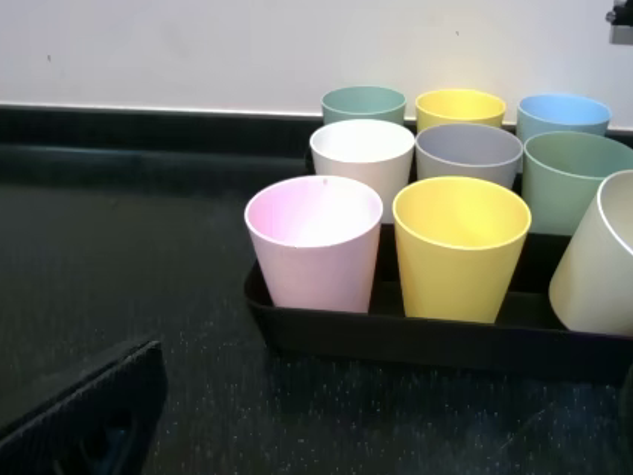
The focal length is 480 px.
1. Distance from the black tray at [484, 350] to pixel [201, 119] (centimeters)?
about 43.7 centimetres
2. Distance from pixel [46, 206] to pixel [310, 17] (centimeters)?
about 33.7 centimetres
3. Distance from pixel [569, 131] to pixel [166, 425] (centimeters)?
about 36.2 centimetres
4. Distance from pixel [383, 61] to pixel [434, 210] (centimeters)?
about 27.4 centimetres
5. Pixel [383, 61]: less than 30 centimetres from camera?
nope
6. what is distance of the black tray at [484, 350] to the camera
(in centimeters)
about 28.0 centimetres
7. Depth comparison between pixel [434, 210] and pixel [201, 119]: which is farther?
pixel [201, 119]
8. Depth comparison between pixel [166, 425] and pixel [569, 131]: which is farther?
pixel [569, 131]
